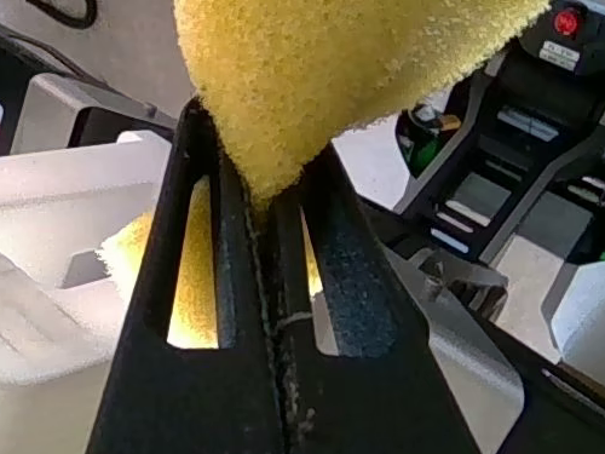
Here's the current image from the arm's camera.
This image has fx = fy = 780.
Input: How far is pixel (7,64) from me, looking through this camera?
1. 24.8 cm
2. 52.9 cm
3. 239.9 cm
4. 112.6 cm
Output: 2
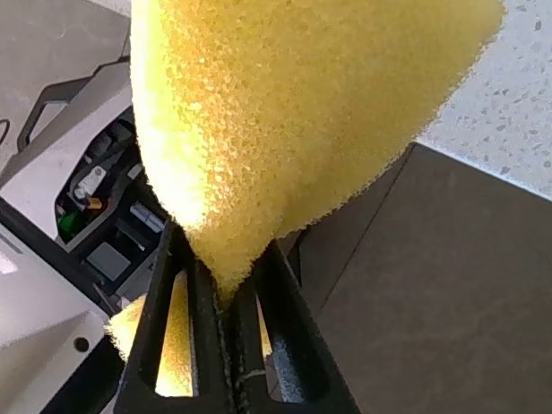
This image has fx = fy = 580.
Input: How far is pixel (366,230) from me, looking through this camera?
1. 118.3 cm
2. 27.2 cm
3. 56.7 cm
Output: 1
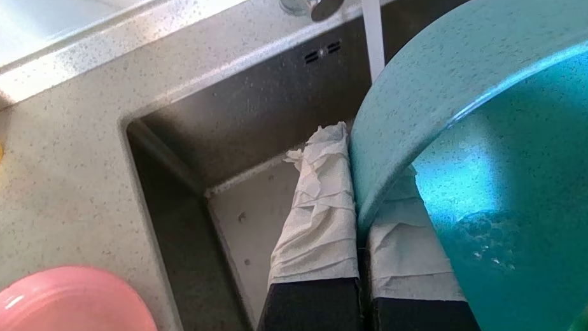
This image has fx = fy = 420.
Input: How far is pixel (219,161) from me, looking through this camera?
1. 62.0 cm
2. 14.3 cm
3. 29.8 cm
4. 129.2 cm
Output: 1
